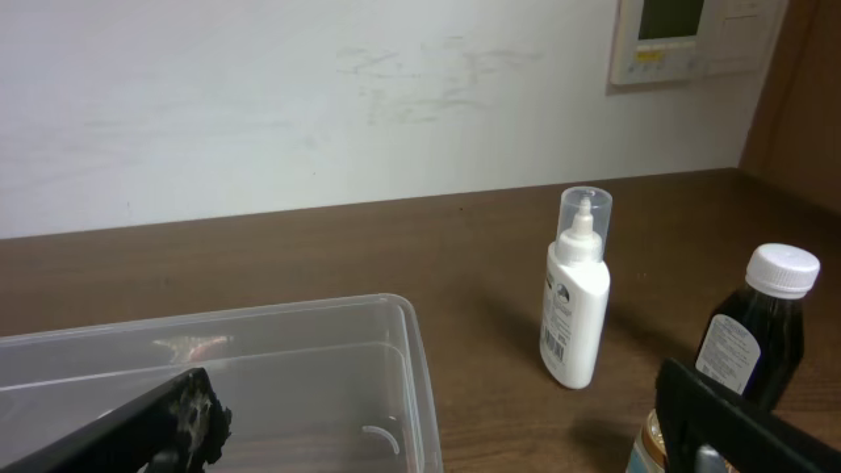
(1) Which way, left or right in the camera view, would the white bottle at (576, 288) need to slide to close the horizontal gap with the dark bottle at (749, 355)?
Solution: right
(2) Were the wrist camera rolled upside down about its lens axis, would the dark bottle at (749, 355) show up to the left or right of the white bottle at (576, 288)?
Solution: left
